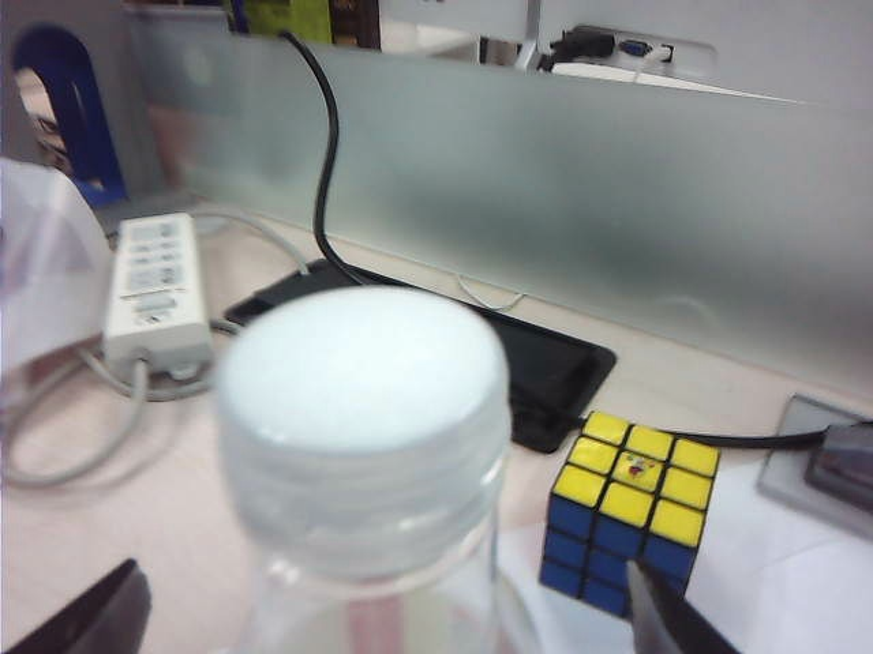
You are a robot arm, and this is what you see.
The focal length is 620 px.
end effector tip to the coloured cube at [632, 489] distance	7 in
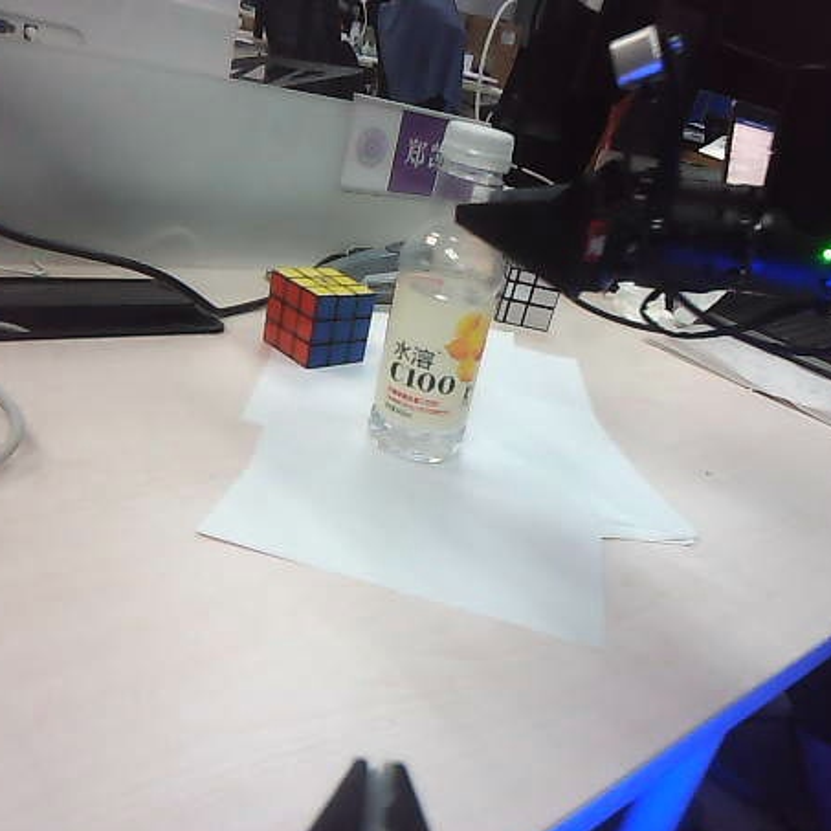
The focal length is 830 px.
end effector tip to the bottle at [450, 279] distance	16 in
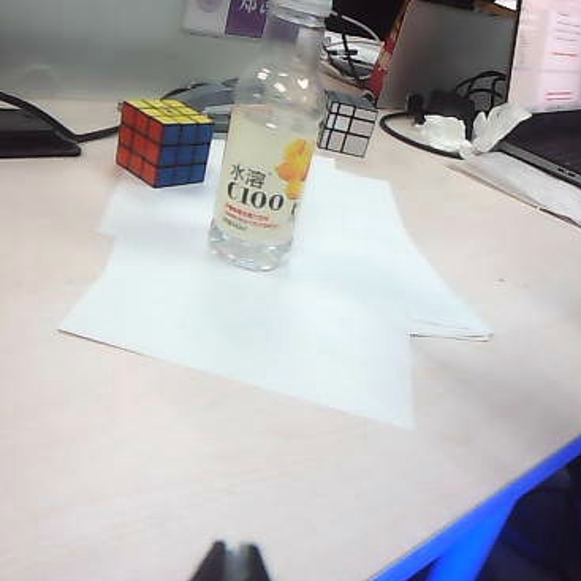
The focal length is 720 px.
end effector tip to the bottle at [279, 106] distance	16 in
